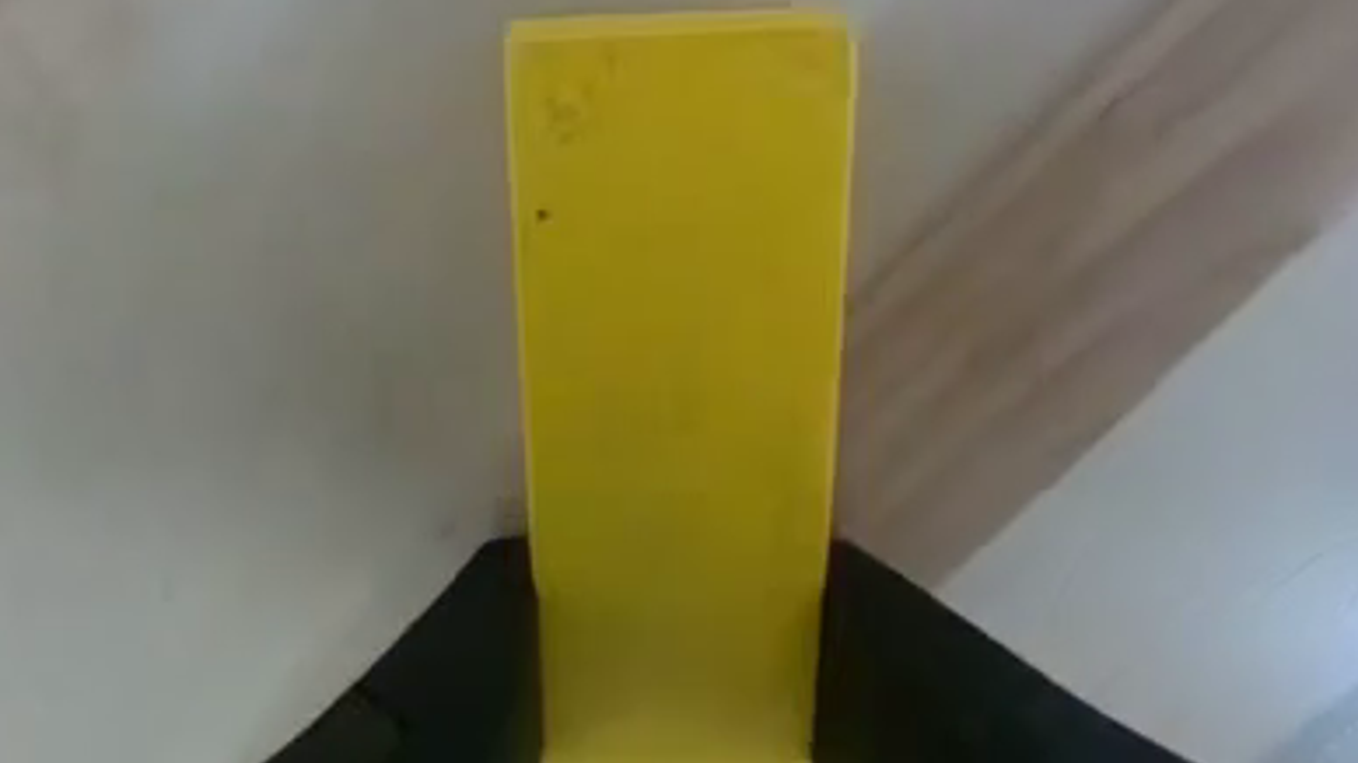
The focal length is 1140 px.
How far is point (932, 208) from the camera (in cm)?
9.5
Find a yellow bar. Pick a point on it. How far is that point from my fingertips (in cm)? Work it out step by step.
Where the fingertips would meet: at (655, 601), depth: about 11.0 cm
Yellow bar: at (684, 362), depth: about 8.6 cm
Forward = object depth - fingertip depth = 8.6 - 11.0 = -2.4 cm
Right of the fingertips: about 0.0 cm
Down from the fingertips: about -2.2 cm
Straight-line distance = sqrt(forward^2 + right^2 + down^2) = sqrt((-2.4)^2 + 0.0^2 + (-2.2)^2) = 3.3 cm
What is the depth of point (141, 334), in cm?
9.7
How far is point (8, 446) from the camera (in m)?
0.10
